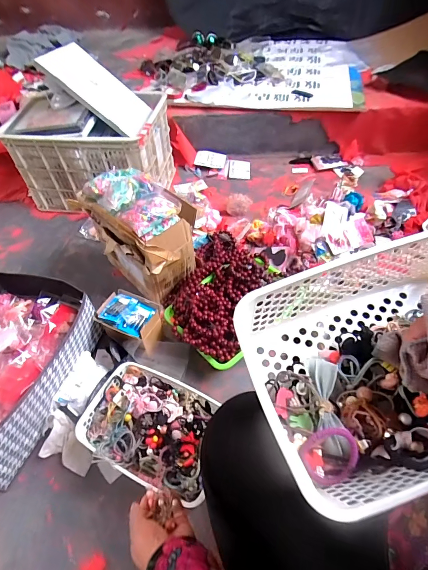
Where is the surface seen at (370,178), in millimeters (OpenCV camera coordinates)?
(624, -423, 1385)

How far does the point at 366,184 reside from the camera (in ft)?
4.480

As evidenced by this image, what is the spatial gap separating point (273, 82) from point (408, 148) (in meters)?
0.666

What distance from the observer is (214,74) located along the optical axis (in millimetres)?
1648

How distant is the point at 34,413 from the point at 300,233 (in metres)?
0.838

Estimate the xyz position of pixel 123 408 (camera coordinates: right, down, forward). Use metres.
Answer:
(-0.187, 0.257, 0.698)

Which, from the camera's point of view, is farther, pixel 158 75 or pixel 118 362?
pixel 158 75

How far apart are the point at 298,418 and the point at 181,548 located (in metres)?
0.207

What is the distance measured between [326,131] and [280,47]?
2.695ft

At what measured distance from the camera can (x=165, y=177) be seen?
4.643 ft

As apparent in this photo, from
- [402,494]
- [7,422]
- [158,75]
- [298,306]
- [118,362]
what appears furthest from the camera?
[158,75]

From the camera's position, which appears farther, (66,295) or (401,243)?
(66,295)

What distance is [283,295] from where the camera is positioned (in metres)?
0.344

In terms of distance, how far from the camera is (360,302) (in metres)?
0.416

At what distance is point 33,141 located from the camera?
3.704 feet

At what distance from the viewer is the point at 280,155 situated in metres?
1.521

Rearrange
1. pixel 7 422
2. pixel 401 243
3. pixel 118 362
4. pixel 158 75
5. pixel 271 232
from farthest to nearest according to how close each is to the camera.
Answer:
pixel 158 75 > pixel 271 232 > pixel 118 362 > pixel 7 422 > pixel 401 243

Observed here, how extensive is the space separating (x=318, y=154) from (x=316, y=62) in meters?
0.635

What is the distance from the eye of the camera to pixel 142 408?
680 mm

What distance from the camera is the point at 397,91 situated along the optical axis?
4.675 ft

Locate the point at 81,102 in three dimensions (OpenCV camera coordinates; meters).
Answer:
(-0.443, -0.610, 1.142)

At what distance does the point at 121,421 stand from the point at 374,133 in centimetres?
141.8

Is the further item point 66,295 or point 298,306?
point 66,295
